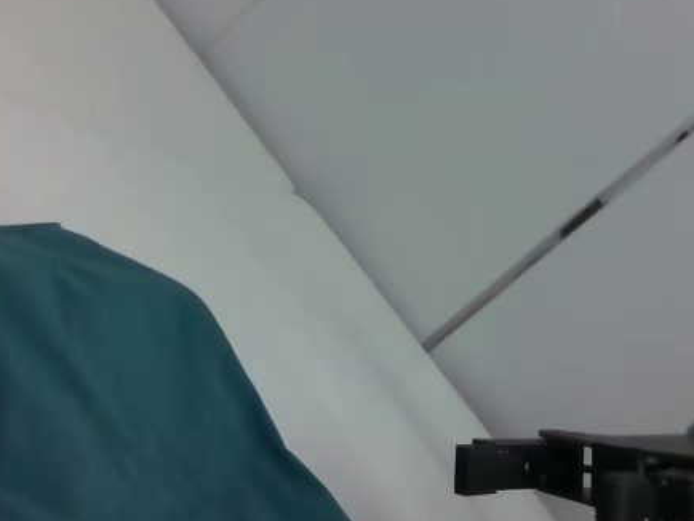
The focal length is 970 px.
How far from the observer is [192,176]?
0.69 metres

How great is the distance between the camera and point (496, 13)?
845 mm

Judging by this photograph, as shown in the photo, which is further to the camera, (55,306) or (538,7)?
(538,7)

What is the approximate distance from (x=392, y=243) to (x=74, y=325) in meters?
0.50

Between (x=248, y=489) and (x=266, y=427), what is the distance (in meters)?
0.05

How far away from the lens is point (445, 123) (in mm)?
862

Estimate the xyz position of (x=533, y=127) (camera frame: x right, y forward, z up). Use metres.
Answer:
(0.157, 0.831, 0.113)

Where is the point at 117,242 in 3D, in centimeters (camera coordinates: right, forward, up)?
(-12.1, 50.8, 1.0)

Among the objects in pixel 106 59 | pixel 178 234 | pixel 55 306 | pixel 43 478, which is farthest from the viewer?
pixel 106 59

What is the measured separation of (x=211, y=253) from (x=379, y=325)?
0.759 ft

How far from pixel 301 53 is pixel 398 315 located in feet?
0.88

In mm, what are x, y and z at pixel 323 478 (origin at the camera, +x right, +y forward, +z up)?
(-12, 511, -114)

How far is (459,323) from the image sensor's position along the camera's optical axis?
853 mm

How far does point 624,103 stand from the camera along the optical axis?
31.58 inches

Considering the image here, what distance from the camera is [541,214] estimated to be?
2.713 feet

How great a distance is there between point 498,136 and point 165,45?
31.6cm

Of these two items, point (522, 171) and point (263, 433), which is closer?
point (263, 433)

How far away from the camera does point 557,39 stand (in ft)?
2.70

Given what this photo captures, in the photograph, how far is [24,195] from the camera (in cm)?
46.4

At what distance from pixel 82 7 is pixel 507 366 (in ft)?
1.50

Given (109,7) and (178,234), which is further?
(109,7)

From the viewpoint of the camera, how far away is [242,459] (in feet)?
1.47

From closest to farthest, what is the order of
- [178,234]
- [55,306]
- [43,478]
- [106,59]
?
1. [43,478]
2. [55,306]
3. [178,234]
4. [106,59]
